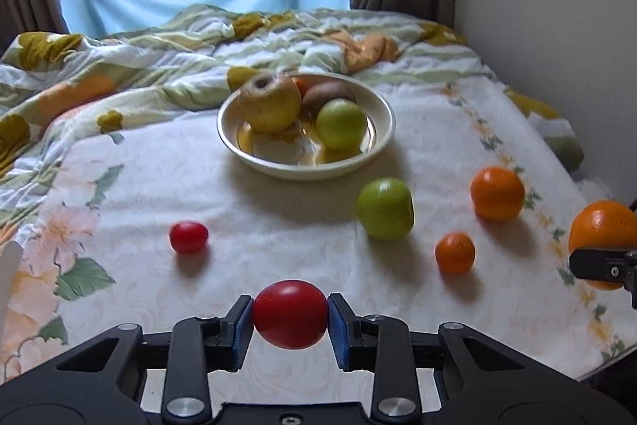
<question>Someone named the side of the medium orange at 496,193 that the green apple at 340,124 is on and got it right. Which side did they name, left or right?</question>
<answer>left</answer>
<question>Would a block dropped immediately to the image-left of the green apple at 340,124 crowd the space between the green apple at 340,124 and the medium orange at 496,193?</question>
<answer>no</answer>
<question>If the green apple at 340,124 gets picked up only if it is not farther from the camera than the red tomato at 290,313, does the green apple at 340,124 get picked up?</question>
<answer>no</answer>
